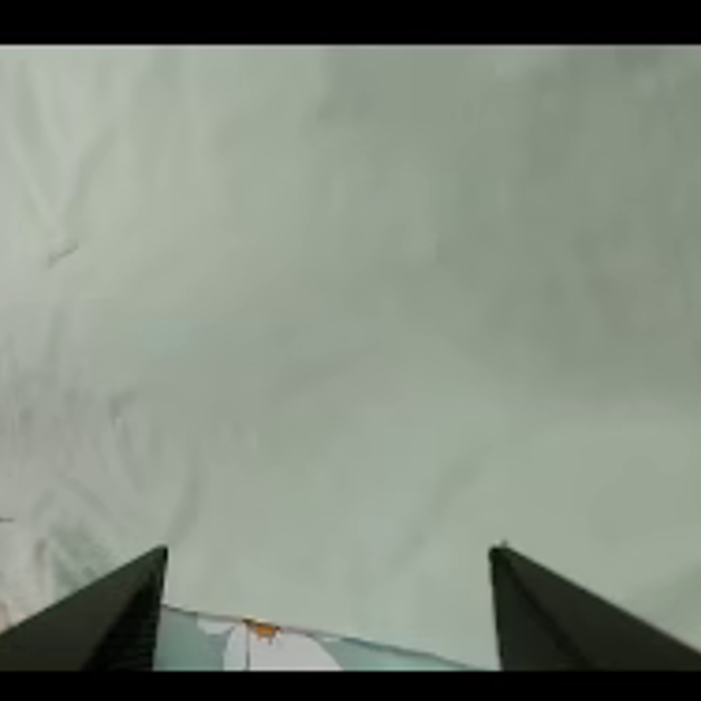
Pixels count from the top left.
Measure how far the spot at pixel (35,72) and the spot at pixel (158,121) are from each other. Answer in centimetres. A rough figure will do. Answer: It comes to 10 centimetres.
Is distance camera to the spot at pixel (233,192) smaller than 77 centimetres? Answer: yes
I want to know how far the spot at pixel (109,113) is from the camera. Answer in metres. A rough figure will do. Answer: Roughly 0.36 metres from the viewpoint.
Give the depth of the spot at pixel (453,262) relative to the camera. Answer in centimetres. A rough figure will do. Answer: The spot at pixel (453,262) sits about 25 centimetres away.
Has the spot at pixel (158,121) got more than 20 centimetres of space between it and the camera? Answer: yes
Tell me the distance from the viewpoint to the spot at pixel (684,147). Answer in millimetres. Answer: I'd estimate 195 millimetres.
